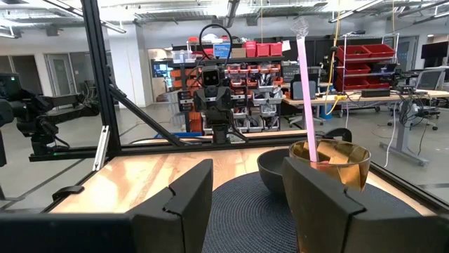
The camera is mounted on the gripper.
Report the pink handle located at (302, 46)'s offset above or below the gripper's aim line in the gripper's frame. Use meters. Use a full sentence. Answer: The TCP, moving up or down in the gripper's own frame to center on the pink handle located at (302, 46), needs to go 0.052 meters up.
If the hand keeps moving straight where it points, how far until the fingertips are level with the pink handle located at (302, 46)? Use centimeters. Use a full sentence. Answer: In the pointing direction, the distance still to close between the jaws and the pink handle located at (302, 46) is 12.8 centimeters.
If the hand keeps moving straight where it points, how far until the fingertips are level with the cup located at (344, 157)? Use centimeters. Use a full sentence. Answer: In the pointing direction, the distance still to close between the jaws and the cup located at (344, 157) is 16.4 centimeters.
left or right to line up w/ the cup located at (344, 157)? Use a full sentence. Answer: To line up with the cup located at (344, 157), the gripper must shift right.
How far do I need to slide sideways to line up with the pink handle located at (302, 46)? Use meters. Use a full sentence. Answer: In the left-right direction, the pink handle located at (302, 46) is displaced from the claw by 0.061 meters right.
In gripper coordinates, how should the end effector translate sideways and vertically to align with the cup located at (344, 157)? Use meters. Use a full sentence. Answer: The in-plane displacement from the gripper axis to the cup located at (344, 157) amounts to 0.143 meters right and 0.084 meters down.
